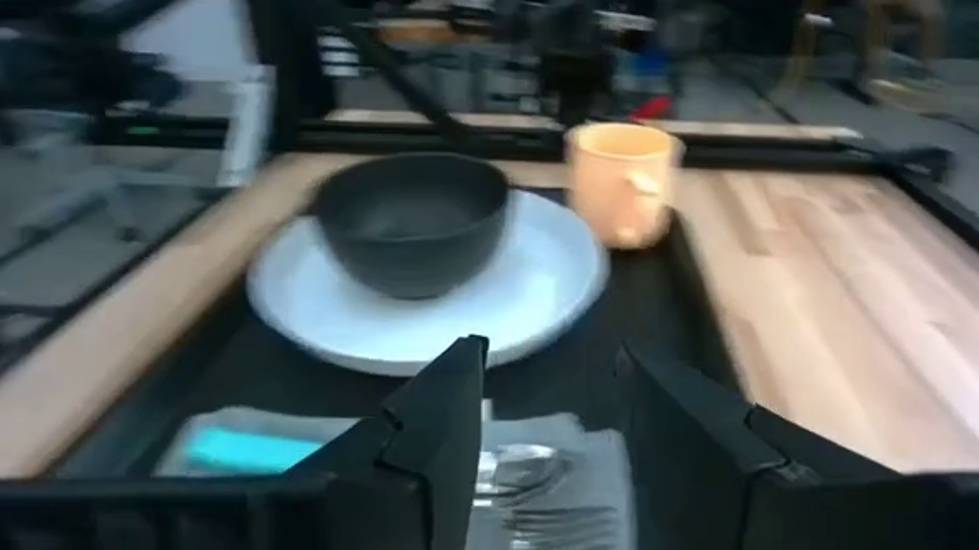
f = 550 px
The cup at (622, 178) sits 342 mm from the gripper's fingertips.
